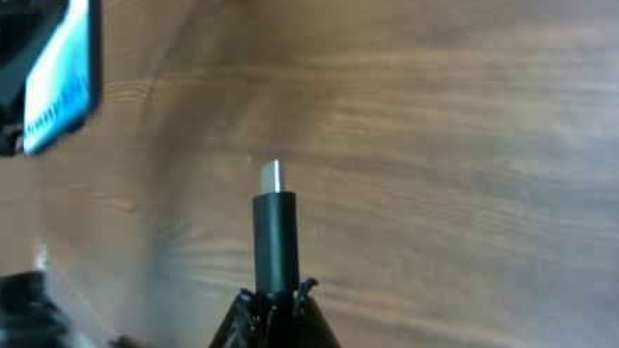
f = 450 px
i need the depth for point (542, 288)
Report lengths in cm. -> 24.3 cm
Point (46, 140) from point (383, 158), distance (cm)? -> 20.0 cm
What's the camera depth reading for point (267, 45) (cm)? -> 38.0 cm
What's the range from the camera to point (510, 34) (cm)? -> 24.3 cm
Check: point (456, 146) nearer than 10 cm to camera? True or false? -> false
